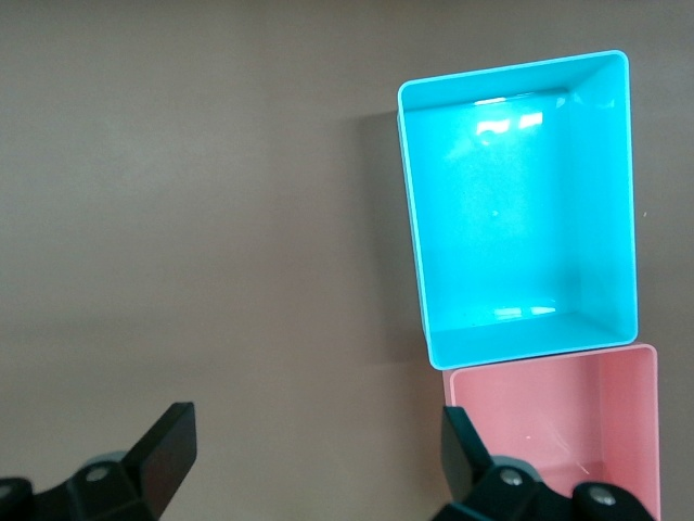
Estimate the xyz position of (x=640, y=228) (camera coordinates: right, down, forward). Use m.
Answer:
(0.389, -0.045, 0.556)

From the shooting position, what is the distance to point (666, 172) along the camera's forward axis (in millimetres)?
545

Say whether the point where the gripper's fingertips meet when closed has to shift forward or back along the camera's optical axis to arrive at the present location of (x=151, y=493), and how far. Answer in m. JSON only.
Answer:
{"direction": "back", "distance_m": 0.048}

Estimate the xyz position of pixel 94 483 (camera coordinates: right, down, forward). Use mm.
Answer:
(-62, 54, 102)

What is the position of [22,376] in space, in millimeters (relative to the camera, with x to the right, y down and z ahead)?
(-469, 163, 595)

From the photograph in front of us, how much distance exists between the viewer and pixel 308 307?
578mm

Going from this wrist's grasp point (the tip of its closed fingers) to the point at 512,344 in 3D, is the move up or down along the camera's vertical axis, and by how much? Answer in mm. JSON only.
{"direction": "down", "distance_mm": 41}

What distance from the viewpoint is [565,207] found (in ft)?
1.81

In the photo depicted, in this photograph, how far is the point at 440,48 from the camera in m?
0.52

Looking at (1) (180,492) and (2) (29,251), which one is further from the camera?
(1) (180,492)

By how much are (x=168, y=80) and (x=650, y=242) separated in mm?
668

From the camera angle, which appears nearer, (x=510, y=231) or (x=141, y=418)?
(x=510, y=231)

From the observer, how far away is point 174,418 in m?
0.14

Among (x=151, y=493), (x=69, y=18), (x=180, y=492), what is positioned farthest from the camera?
(x=180, y=492)

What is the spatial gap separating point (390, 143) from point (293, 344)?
302mm

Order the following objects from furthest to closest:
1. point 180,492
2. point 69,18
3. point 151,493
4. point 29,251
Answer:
point 180,492 → point 29,251 → point 69,18 → point 151,493

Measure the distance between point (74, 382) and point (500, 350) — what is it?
1.932 feet

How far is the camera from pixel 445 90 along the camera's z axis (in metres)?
0.47

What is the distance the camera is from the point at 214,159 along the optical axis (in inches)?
21.50

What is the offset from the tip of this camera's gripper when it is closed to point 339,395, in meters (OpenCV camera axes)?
(-0.003, 0.130, 0.434)

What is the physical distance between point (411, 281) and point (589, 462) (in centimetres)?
37.9

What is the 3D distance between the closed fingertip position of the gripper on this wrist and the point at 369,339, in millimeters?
425

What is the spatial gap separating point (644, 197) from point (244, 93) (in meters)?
0.54

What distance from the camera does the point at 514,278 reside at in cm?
56.9

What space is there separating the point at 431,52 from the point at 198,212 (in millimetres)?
362

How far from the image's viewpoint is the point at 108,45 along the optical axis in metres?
0.52
